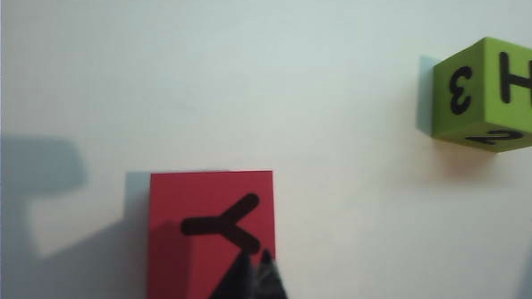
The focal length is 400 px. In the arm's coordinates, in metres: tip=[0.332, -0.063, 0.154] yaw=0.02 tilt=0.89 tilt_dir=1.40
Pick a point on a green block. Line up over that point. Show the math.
Green block: pixel (498, 96)
Where the gripper would land: (226, 261)
Error right in the image ≈ 0.140 m
Error up in the image ≈ 0.086 m
Image right, in the arm's axes = (cos(yaw), sin(yaw)) = (cos(0.02), sin(0.02)) = (1.000, 0.020)
Image up, in the arm's axes = (-sin(yaw), cos(yaw)) = (-0.020, 1.000)
Move = error right · image right + error up · image up = 0.140 · (1.000, 0.020) + 0.086 · (-0.020, 1.000) = (0.138, 0.089) m
Target = tip + move = (0.332, -0.063) + (0.138, 0.089) = (0.470, 0.026) m
Distance to move = √(0.138² + 0.089²) = 0.164 m
Lined up to begin with (within 0.02 m)? 0.164 ≥ 0.02, so no
